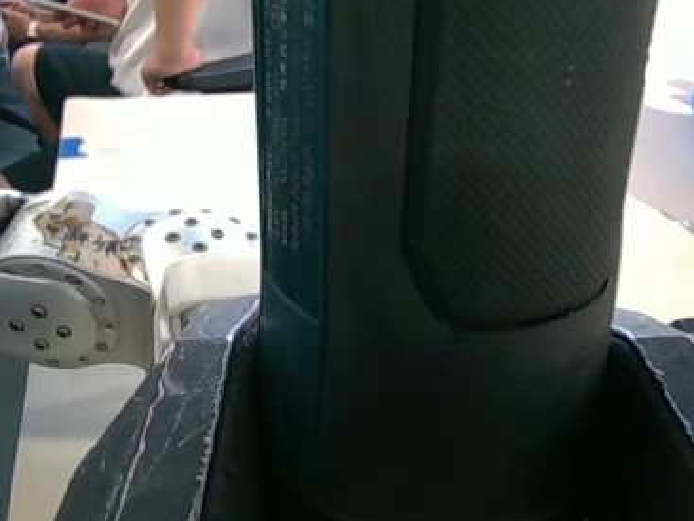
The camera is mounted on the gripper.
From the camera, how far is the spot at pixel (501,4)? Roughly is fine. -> 5 cm
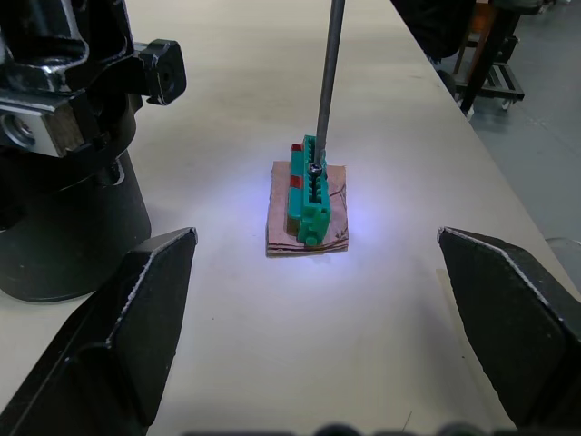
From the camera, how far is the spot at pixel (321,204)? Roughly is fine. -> 11 cm
